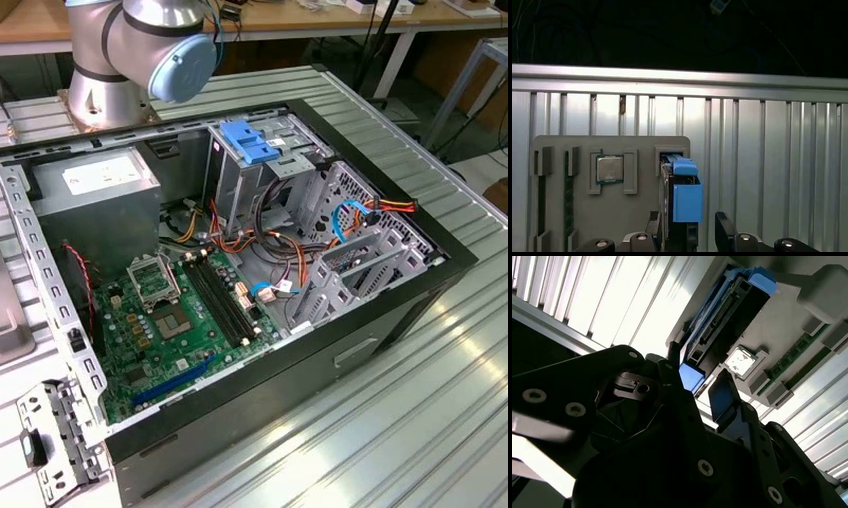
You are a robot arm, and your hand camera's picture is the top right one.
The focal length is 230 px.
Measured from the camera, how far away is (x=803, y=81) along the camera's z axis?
33.4 cm

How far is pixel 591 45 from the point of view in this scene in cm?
109.1

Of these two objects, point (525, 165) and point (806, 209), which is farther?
point (806, 209)

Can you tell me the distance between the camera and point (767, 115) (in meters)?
0.331

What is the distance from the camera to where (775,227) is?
0.325m

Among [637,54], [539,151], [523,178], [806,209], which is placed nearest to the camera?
[539,151]

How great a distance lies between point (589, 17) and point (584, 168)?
1039 millimetres

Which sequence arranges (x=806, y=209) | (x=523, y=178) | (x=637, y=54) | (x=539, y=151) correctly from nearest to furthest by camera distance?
1. (x=539, y=151)
2. (x=523, y=178)
3. (x=806, y=209)
4. (x=637, y=54)

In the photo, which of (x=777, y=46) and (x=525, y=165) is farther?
(x=777, y=46)

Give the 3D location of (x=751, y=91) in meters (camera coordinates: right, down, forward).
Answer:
(0.103, -0.049, 0.330)

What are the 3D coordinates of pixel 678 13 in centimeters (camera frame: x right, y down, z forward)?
(-0.6, -55.7, 113.5)

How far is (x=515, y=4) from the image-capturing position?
1.086 m

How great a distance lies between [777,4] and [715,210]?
4.065 ft

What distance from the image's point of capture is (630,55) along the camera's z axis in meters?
1.104

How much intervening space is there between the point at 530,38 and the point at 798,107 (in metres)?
1.220

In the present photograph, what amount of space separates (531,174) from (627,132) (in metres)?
0.127

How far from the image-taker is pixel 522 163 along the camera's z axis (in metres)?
0.297

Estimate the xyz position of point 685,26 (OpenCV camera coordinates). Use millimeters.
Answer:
(28, -492, 1136)

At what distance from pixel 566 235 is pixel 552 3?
1197 mm

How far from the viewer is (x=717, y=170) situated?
1.056 feet

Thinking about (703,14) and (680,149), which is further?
(703,14)

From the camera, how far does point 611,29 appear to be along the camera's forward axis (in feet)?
3.618

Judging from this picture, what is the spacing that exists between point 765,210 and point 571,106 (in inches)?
12.27
